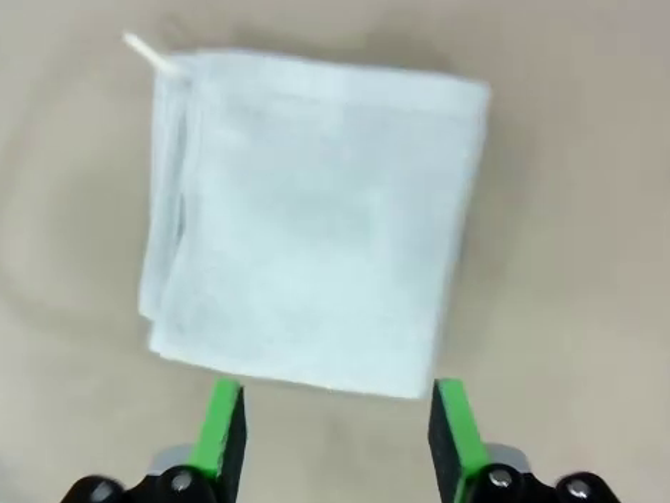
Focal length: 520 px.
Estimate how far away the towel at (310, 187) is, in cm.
29.4
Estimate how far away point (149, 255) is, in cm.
32.2
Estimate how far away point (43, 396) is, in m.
0.387
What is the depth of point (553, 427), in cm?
31.8
